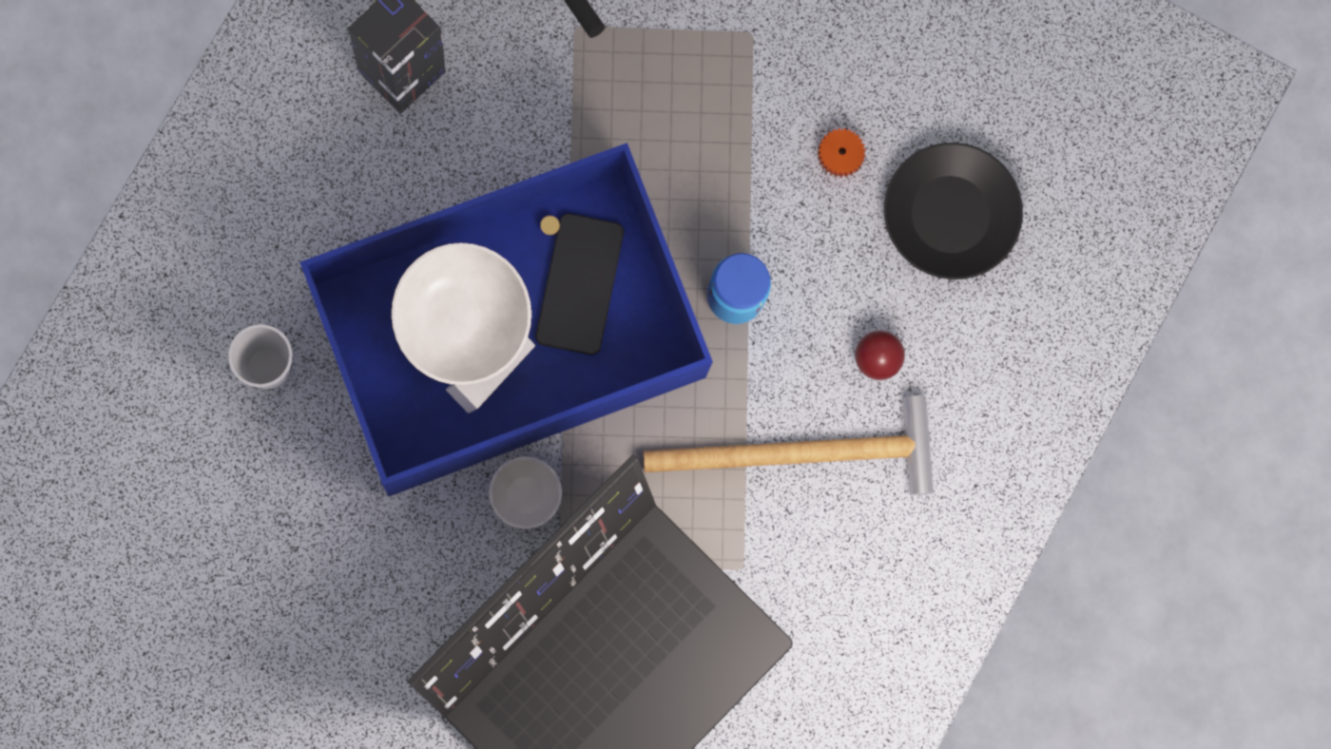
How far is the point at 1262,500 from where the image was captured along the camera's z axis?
3.94 metres

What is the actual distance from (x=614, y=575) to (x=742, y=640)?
0.519 feet

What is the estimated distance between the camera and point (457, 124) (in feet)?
10.04

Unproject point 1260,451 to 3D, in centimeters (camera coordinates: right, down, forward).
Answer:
(87.5, 11.4, 394.7)

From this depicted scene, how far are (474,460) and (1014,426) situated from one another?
24.10 inches

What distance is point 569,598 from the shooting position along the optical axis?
297.2 cm

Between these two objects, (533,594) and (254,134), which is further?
(254,134)

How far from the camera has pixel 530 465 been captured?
2988 millimetres

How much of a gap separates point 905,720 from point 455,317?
0.67 meters

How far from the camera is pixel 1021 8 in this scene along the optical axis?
3.11m

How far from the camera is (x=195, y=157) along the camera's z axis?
9.968ft

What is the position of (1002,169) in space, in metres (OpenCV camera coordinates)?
(0.384, -0.234, 3.061)

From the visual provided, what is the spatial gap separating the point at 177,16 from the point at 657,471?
53.46 inches

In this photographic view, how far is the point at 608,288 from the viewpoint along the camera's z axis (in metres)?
3.03

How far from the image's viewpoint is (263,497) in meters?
2.98
